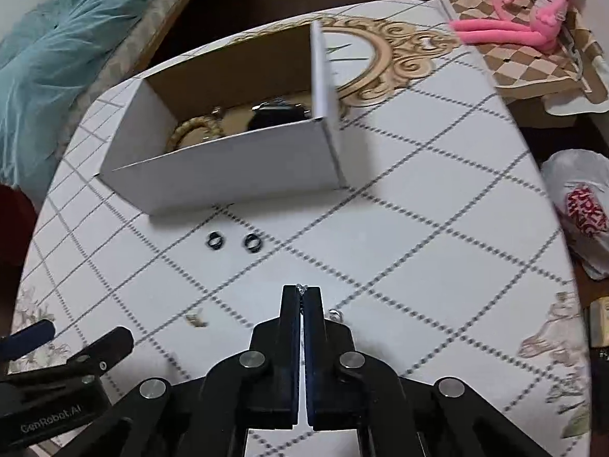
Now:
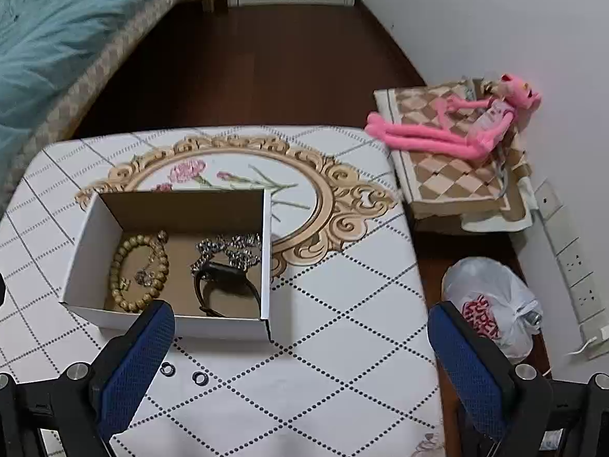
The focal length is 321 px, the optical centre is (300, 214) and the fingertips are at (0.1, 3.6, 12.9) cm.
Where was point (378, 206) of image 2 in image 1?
[441, 47]
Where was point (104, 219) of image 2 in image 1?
[150, 101]
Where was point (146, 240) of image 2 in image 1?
[201, 121]
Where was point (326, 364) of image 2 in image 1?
[412, 204]
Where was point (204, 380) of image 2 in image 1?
[258, 245]
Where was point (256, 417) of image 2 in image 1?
[325, 283]
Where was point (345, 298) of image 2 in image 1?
[423, 131]
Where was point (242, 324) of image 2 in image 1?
[290, 136]
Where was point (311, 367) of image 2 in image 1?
[392, 209]
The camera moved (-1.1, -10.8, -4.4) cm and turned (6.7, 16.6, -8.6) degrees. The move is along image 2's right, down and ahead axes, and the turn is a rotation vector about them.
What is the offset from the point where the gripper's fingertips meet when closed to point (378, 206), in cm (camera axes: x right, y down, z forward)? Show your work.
Match in image 1: (441, 47)
Lens distortion: too large to triangulate
Estimated depth ≈ 36.3 cm
Right of the camera = (x - centre x) * depth / focal length = (378 - 300) * 36.3 / 321 = 8.8 cm
Down from the camera = (y - centre y) * depth / focal length = (206 - 214) * 36.3 / 321 = -0.9 cm
From the fingertips = (right, down, depth) - fingertips = (8.8, -0.9, 36.3) - (0.1, 3.6, 12.9) = (8.7, -4.5, 23.4) cm
Between the fingers? no
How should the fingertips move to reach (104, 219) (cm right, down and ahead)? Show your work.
Match in image 1: (150, 101)
Lens distortion: too large to triangulate
Estimated depth ≈ 28.3 cm
Right of the camera ≈ -20.1 cm
Down from the camera ≈ 0.5 cm
From the fingertips = (right, down, depth) - fingertips = (-20.1, 0.5, 28.3) - (0.1, 3.6, 12.9) = (-20.2, -3.1, 15.4) cm
Between the fingers? no
